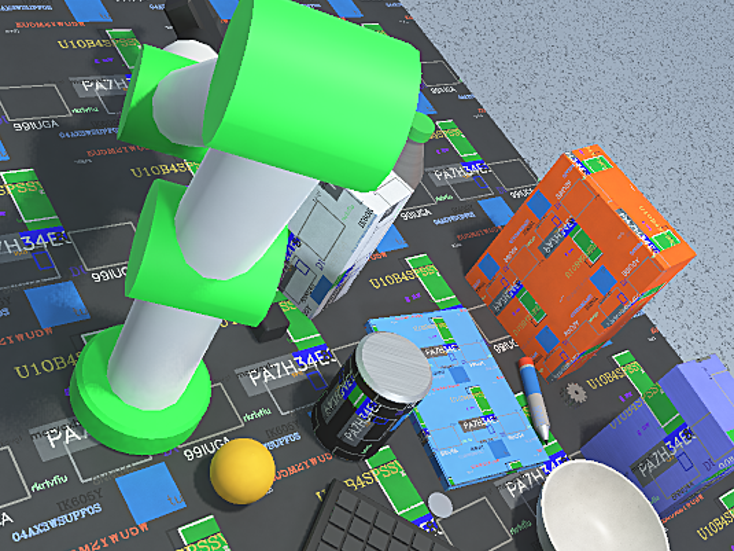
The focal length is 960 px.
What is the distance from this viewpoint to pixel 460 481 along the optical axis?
2.985 ft

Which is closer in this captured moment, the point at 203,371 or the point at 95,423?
the point at 95,423

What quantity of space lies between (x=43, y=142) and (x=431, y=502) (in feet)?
1.713

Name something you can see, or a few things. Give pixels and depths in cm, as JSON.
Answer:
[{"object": "gear", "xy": [574, 396], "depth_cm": 105.0}, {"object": "box", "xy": [576, 261], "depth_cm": 99.7}, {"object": "can", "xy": [371, 396], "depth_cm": 81.4}, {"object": "book", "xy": [465, 401], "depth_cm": 97.8}]

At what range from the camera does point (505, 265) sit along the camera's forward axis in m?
1.068

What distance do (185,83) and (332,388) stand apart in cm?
30.4

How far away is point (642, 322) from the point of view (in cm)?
121.0

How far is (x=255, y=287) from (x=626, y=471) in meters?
0.494

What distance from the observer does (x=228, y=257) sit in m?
0.632

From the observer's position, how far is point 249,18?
0.488 m

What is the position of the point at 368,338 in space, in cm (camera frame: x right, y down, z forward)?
(0.1, 5.5, 83.7)

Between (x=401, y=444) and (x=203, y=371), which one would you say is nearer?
(x=203, y=371)

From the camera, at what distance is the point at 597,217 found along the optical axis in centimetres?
96.6

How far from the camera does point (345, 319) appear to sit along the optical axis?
99.4 cm

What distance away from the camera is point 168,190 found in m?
0.662

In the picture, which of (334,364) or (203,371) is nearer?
(203,371)

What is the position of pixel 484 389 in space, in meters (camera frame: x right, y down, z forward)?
(0.123, 0.118, 1.000)

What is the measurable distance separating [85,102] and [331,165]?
60.2 cm
